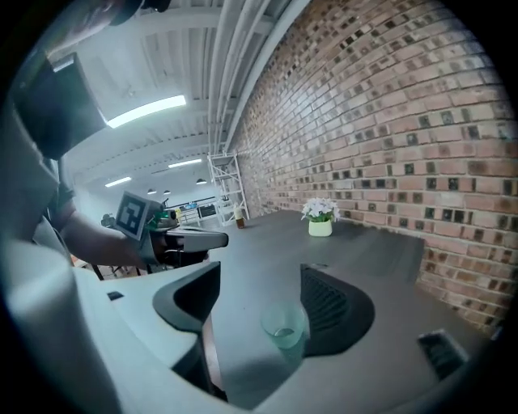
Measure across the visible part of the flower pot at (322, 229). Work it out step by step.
Real span ≈ 11.7 cm
Edges: (308, 228), (331, 228)
Span in pixels = 331 − 308 = 23 px
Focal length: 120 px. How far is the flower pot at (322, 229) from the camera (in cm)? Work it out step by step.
Distance = focal length × real span / span in pixels = 120 × 11.7 / 23 = 61.0 cm
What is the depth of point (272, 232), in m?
0.777
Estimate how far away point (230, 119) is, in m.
2.503
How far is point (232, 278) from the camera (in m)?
0.414
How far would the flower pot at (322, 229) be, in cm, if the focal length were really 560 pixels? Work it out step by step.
Distance = focal length × real span / span in pixels = 560 × 11.7 / 23 = 284.9 cm
